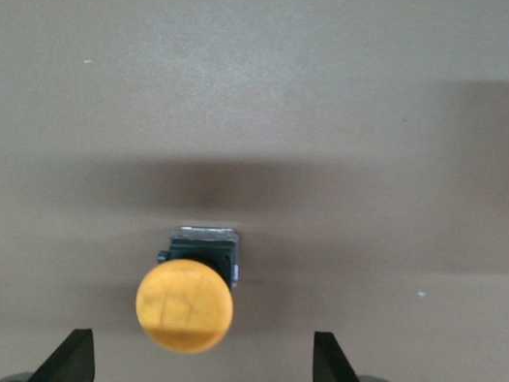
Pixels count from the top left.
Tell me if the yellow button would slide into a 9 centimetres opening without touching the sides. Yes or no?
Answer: Yes.
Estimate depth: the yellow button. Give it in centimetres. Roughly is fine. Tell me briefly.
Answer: Seen from the camera, the yellow button lies at a depth of 15 centimetres.
